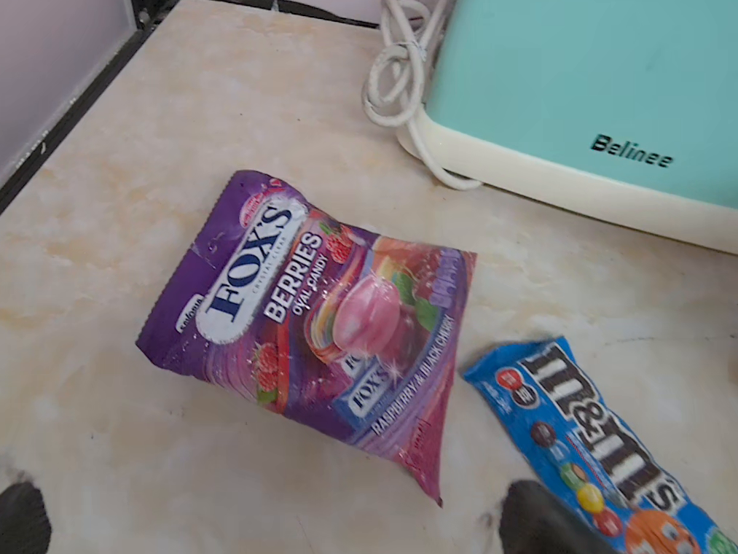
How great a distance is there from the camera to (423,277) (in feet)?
0.942

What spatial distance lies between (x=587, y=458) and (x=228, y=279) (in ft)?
0.612

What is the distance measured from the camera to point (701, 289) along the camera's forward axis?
0.341 m

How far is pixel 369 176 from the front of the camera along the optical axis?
1.173 feet

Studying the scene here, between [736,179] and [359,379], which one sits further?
[736,179]

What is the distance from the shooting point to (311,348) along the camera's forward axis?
0.247m

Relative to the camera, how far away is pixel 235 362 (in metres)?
0.241

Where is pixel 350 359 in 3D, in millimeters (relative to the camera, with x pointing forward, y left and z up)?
(248, 11, -37)

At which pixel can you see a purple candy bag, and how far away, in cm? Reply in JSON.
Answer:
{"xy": [303, 331], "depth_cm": 25.1}

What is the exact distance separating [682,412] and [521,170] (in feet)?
0.492

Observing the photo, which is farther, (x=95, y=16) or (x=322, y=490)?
(x=95, y=16)

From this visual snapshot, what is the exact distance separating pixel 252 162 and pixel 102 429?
0.198 m

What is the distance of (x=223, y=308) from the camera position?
0.819 ft

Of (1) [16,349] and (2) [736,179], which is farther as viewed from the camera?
(2) [736,179]

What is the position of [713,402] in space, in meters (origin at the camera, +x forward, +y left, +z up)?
(0.301, -0.171, -0.058)

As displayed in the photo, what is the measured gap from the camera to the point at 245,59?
42.1cm

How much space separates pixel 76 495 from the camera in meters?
0.215

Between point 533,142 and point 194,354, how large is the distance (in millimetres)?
240
